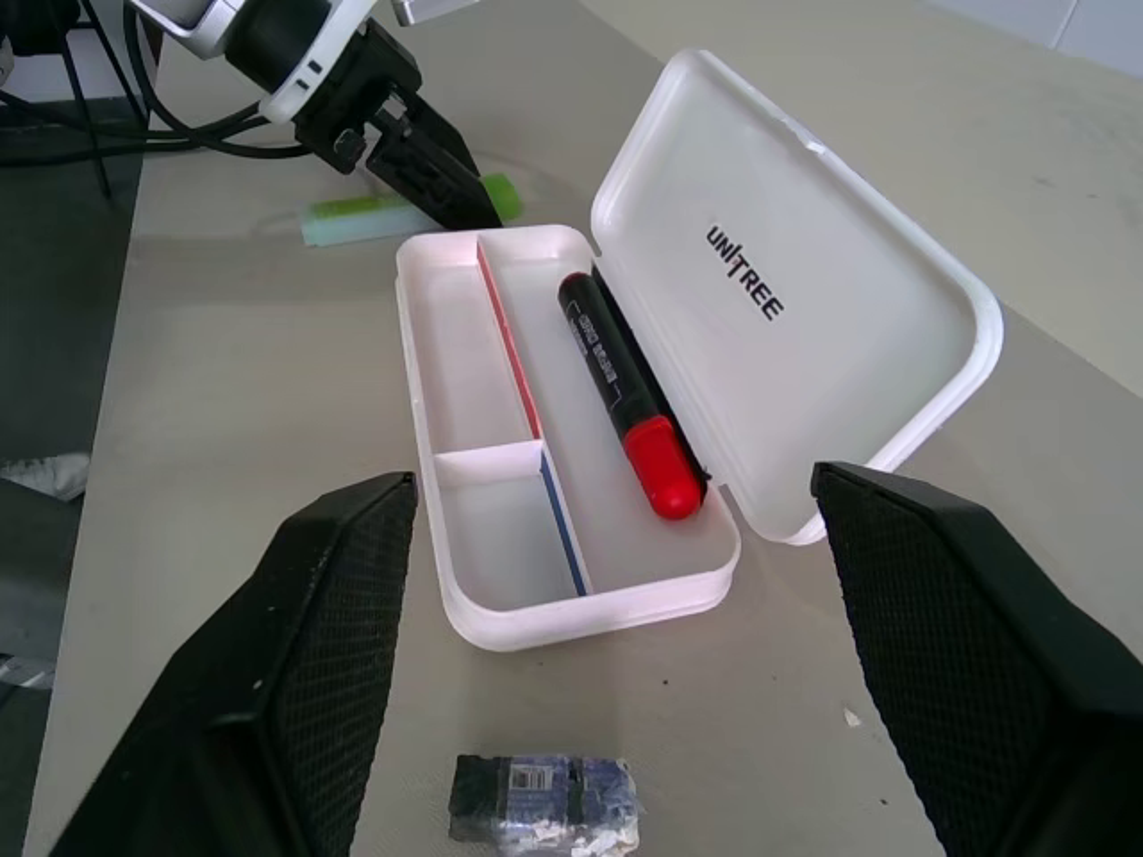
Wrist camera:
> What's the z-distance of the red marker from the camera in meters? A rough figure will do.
about 0.23 m
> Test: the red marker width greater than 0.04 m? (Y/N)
N
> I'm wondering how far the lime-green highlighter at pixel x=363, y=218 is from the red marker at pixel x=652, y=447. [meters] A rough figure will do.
about 0.20 m
